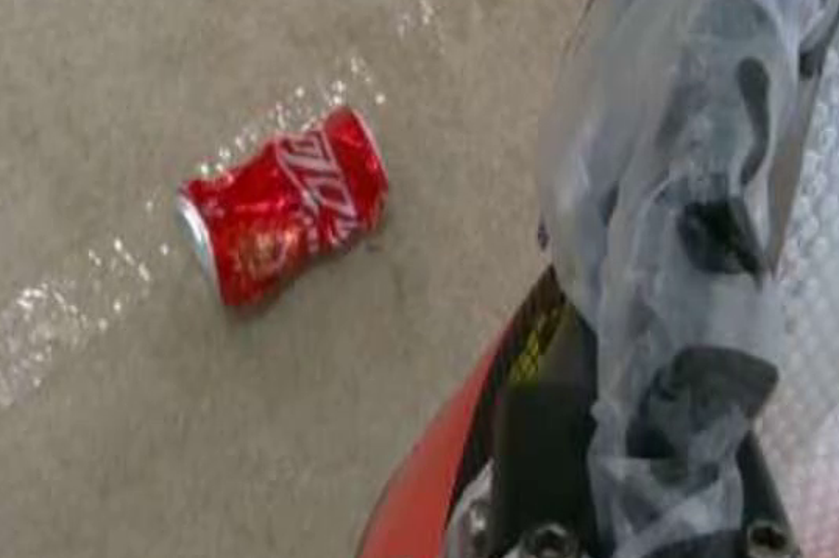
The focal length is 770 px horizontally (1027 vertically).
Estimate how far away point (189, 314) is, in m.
0.477
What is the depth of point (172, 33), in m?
0.533
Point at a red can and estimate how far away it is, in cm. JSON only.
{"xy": [283, 204], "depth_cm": 48.0}
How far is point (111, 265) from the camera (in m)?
0.472
